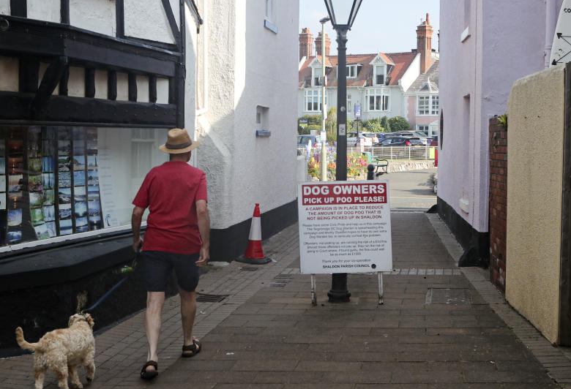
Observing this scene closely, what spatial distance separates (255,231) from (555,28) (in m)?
5.10

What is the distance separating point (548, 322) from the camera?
6639 mm

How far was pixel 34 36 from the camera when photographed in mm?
6736

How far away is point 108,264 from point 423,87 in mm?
71656

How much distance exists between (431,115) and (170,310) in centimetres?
7174

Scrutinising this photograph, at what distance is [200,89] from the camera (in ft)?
38.4

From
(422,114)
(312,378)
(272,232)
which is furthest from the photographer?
(422,114)

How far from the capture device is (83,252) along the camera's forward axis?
7657mm

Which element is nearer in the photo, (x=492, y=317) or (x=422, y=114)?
(x=492, y=317)

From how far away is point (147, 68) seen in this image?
8576 millimetres

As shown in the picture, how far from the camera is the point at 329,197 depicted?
28.4 ft

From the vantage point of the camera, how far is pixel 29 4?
22.3 ft

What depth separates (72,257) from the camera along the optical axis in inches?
293

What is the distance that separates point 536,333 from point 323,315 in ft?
7.13

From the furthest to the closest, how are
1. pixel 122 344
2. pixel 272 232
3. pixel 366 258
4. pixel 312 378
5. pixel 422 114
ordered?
pixel 422 114, pixel 272 232, pixel 366 258, pixel 122 344, pixel 312 378

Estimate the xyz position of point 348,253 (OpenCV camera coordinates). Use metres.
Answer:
(0.69, 0.65, 8.66)

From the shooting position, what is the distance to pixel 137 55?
27.3 ft

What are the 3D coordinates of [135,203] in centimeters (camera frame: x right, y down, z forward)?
(-118, 7, 623)

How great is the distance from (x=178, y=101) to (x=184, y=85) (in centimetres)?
34

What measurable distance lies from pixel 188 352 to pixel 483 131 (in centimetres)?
593

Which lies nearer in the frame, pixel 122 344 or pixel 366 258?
pixel 122 344

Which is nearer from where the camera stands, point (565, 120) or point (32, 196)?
point (565, 120)

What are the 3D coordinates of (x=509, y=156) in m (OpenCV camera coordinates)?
(2.37, -0.40, 8.24)
